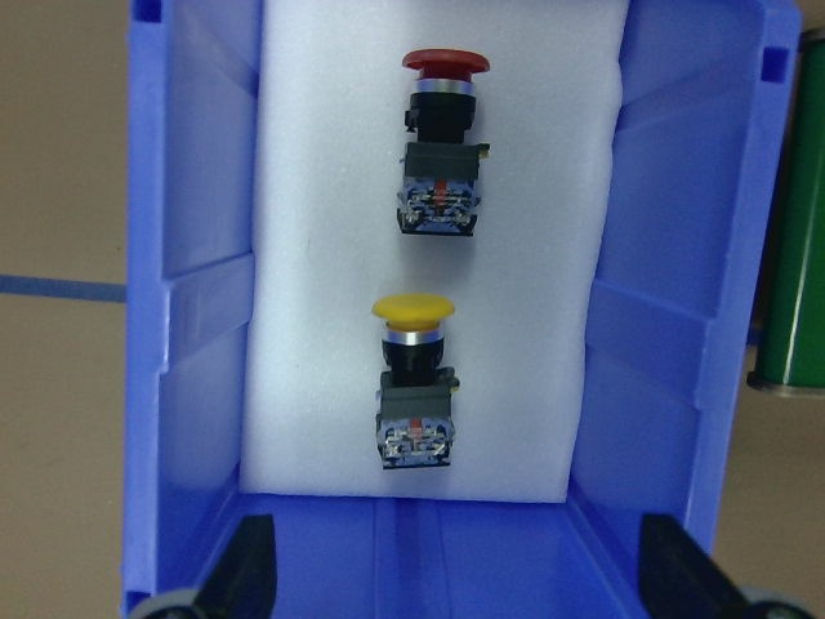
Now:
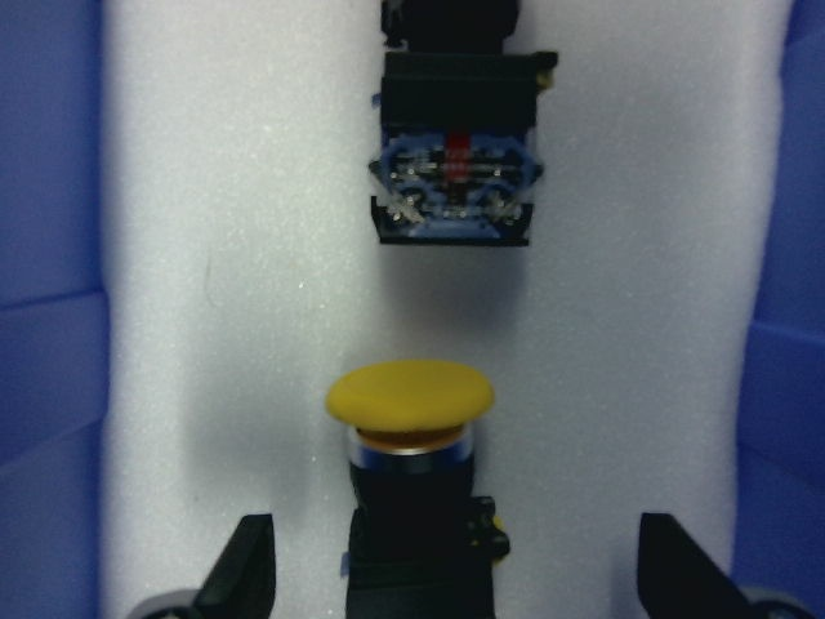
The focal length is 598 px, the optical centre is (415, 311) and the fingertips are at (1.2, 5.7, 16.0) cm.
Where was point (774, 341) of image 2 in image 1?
[605, 290]
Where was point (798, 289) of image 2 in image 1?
[619, 264]
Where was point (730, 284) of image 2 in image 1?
[582, 258]
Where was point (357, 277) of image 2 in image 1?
[387, 249]
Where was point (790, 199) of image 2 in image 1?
[611, 215]
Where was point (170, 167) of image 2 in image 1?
[291, 188]
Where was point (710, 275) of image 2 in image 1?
[572, 253]
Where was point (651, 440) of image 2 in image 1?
[538, 341]
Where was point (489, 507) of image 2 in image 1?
[451, 370]
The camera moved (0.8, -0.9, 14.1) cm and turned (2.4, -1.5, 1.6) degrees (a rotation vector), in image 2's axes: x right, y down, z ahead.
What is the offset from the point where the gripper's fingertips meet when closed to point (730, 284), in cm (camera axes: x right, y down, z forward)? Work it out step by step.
In image 1: (582, 258)
Lens distortion: small
Corrected for the turn = (582, 258) rotated by (-2.4, 1.5, -1.6) degrees = (597, 278)
Disparity in x = 597 − 730 = -133 px
Pixels from centre = 597 − 415 = 182 px
Depth = (focal length × move right − pixels from centre × move ahead) / disparity = (598 × 0.8 − 182 × 14.1) / (-133) = (478.4 − 2566.2) / (-133) = -2087.8 / (-133) = 15.7 cm
Right of the camera = (x − centre x) × depth / focal length = (730 − 415) × 15.7 / 598 = 8.3 cm
Down from the camera = (y − centre y) × depth / focal length = (284 − 311) × 15.7 / 598 = -0.7 cm
Offset = (right, down, depth) − fingertips = (8.3, -0.7, 15.7) − (1.2, 5.7, 16.0) = (7.1, -6.4, -0.3) cm
If I closed now, would that point be between the fingertips? no
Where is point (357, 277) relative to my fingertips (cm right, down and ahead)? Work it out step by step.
In image 1: (387, 249)
Lens distortion: small
Corrected for the turn = (387, 249) rotated by (-2.4, 1.5, -1.6) degrees = (401, 275)
Disparity in x = 401 − 357 = 44 px
Pixels from centre = 401 − 415 = -14 px
Depth = (focal length × move right − pixels from centre × move ahead) / disparity = (598 × 0.8 − (-14) × 14.1) / 44 = (478.4 − (-197.4)) / 44 = 675.8 / 44 = 15.4 cm
Right of the camera = (x − centre x) × depth / focal length = (357 − 415) × 15.4 / 598 = -1.5 cm
Down from the camera = (y − centre y) × depth / focal length = (277 − 311) × 15.4 / 598 = -0.9 cm
Offset = (right, down, depth) − fingertips = (-1.5, -0.9, 15.4) − (1.2, 5.7, 16.0) = (-2.7, -6.6, -0.6) cm
If I closed now, would that point be between the fingertips? no
